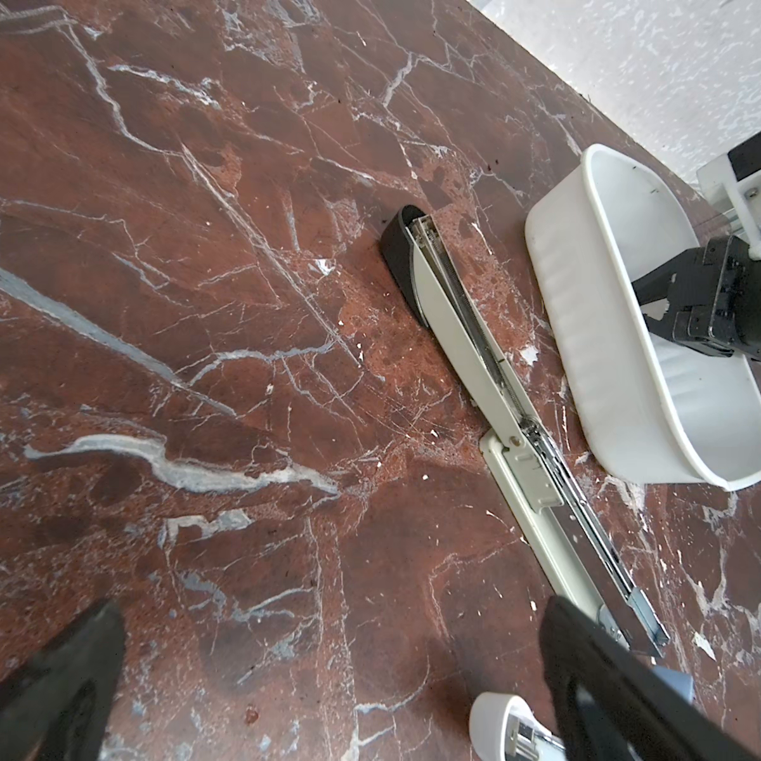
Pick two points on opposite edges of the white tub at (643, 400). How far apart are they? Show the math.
Real size ≈ 21.3 cm
Edges: (577, 168), (698, 481)
Size in the image = √((698 - 577)² + (481 - 168)²) = 336 px
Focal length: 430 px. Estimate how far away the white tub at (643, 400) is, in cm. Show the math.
Distance from the camera = focal length × real size / size in the image = 430 × 21.3 / 336 = 27.3 cm
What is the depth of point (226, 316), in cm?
20.5
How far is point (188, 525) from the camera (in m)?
0.170
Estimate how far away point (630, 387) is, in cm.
28.0
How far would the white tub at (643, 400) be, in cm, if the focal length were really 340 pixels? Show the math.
Distance from the camera = focal length × real size / size in the image = 340 × 21.3 / 336 = 21.6 cm
